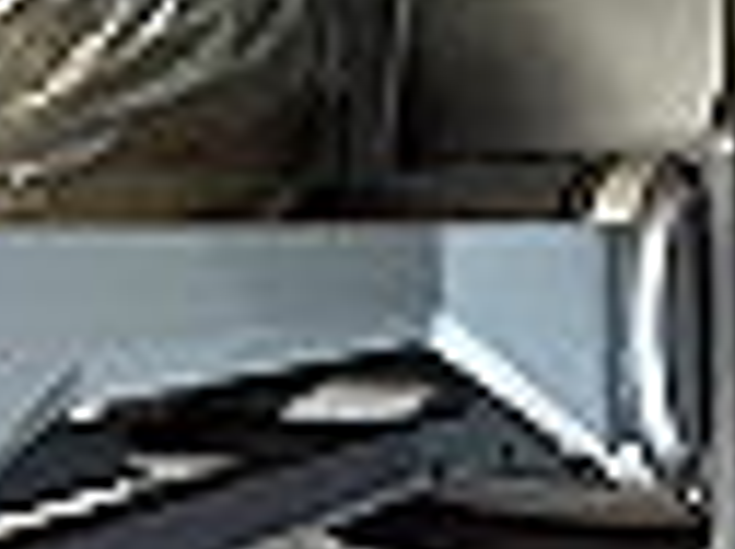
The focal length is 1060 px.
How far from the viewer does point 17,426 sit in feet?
0.599

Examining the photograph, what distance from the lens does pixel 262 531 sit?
240 mm

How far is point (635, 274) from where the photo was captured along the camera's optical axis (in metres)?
0.339

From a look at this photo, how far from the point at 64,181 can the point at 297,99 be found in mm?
84

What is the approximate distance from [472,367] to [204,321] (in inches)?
4.18

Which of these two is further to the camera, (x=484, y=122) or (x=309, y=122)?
(x=484, y=122)

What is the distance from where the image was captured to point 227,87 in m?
0.351

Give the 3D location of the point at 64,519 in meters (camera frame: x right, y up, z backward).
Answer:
(-0.054, -0.045, -0.215)

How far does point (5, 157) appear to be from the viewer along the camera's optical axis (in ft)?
1.064

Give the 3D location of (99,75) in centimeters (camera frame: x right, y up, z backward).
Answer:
(-7.5, 5.8, -32.8)

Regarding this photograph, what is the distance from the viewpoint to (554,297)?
0.319 metres

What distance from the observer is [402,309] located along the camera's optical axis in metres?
0.268

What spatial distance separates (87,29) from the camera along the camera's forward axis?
0.323 metres

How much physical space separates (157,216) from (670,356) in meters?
0.170

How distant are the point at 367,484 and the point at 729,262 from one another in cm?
15.8

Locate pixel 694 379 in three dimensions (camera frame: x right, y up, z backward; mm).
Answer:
(111, -37, -349)

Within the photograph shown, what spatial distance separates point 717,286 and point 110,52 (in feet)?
0.677

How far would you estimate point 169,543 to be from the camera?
0.726 ft

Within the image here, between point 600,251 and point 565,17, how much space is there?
18.6 centimetres
